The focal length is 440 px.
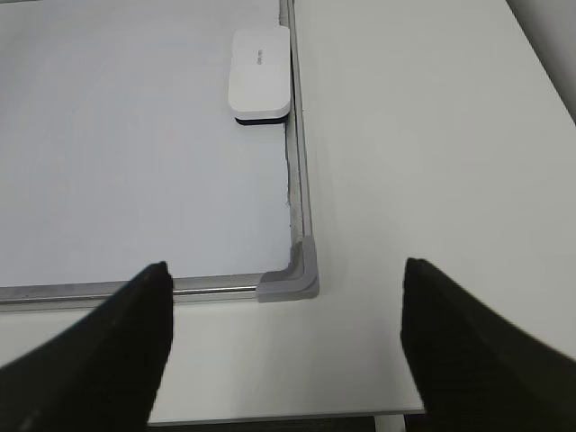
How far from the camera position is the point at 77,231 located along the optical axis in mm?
376

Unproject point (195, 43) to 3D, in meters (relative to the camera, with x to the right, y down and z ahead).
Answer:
(-0.110, -0.183, 0.519)

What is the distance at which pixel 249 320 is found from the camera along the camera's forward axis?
328 mm

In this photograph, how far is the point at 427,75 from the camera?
0.472 m

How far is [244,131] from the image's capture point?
1.423 feet

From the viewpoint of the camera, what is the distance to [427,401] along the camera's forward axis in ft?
0.337

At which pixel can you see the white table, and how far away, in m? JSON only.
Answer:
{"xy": [423, 134], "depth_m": 0.425}

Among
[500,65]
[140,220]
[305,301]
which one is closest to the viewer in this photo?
[305,301]

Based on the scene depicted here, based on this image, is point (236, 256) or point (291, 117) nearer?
point (236, 256)

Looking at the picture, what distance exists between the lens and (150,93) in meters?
0.473

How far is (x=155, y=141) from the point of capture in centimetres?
43.2

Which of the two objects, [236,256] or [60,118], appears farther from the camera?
[60,118]

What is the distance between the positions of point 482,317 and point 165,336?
0.246 ft

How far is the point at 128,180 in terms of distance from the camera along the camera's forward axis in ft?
1.330

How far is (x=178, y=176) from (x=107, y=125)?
0.349 feet

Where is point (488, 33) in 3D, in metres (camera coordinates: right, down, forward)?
(0.225, -0.189, 0.506)

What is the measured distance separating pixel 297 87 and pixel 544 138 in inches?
9.52

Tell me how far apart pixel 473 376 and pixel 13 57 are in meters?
0.605
